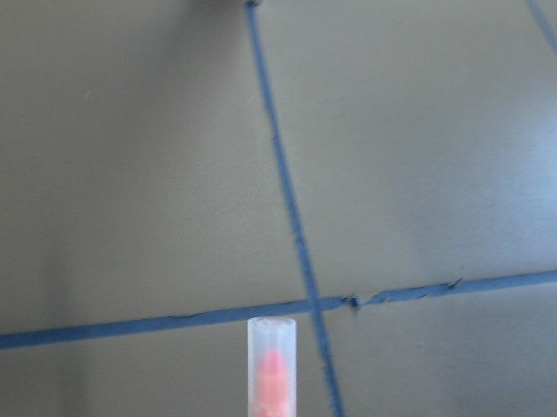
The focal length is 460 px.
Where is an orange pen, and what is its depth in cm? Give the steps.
Pixel: (272, 334)
Edge pixels: (249, 381), (295, 381)
Size in pixels = 295 - 249 = 46 px
True size ≈ 1.6 cm
Depth = focal length × true size / size in pixels = 460 × 1.6 / 46 = 16.0 cm
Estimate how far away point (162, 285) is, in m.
0.35
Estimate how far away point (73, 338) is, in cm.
32.3
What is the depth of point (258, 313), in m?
0.35
